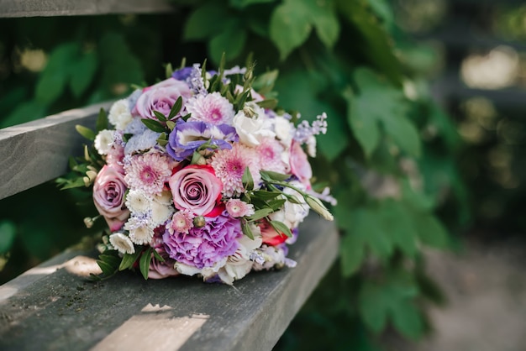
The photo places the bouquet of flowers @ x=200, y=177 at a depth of 0.851m.
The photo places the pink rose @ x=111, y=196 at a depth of 0.875m.
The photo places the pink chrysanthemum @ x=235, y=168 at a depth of 0.867m.
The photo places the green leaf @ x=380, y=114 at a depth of 1.141m.
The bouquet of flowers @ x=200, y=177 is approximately 0.240m in width.
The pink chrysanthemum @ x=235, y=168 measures 0.052m across.
